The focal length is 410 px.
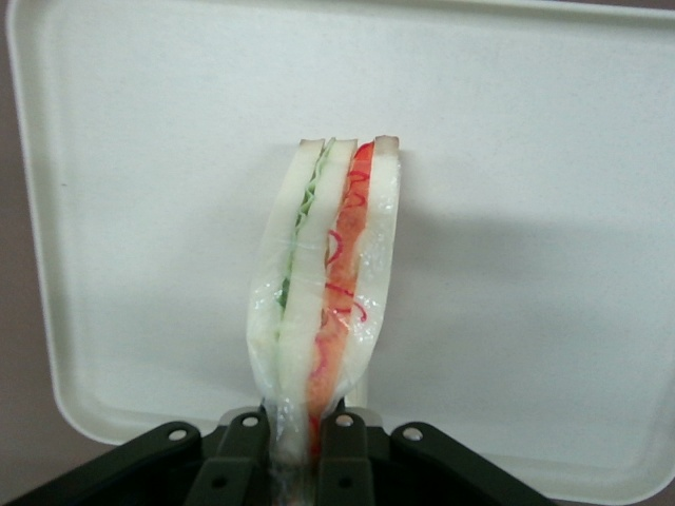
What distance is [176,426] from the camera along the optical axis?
11.2 centimetres

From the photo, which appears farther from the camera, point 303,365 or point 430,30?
point 430,30

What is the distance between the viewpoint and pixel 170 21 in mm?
200

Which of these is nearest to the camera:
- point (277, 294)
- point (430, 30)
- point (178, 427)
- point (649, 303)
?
point (178, 427)

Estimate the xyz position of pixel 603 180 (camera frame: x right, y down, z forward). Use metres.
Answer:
(0.134, -0.040, 0.206)

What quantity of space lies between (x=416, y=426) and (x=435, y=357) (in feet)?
0.439

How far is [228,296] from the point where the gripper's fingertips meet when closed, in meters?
0.097

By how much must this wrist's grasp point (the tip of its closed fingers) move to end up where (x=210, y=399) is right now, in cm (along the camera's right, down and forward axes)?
(-7.1, 3.7, 9.6)

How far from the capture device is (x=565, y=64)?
19.4cm

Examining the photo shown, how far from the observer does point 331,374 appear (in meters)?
0.124

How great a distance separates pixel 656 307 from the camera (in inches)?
8.77

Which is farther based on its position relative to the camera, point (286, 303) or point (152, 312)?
point (152, 312)

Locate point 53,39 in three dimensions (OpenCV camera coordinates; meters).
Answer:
(-0.145, -0.110, 0.206)

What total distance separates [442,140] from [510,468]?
0.204 metres

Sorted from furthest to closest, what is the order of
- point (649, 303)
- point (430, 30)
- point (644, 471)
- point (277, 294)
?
1. point (644, 471)
2. point (649, 303)
3. point (430, 30)
4. point (277, 294)

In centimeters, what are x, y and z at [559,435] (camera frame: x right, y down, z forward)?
(13.4, 10.9, 24.9)

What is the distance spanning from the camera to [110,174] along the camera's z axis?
223 mm

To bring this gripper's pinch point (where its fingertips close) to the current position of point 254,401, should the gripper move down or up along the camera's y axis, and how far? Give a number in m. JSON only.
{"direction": "down", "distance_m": 0.038}

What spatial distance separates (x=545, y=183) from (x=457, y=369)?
0.376 ft

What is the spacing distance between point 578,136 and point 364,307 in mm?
152

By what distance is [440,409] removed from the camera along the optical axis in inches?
9.81

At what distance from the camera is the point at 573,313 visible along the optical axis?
0.227 meters

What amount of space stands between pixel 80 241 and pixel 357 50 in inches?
7.35

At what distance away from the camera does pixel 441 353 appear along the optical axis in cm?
23.9

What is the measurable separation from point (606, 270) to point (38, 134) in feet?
1.029

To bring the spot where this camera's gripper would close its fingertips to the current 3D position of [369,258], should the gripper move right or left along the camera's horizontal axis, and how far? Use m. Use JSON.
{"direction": "right", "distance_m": 0.022}

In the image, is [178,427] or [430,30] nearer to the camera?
[178,427]
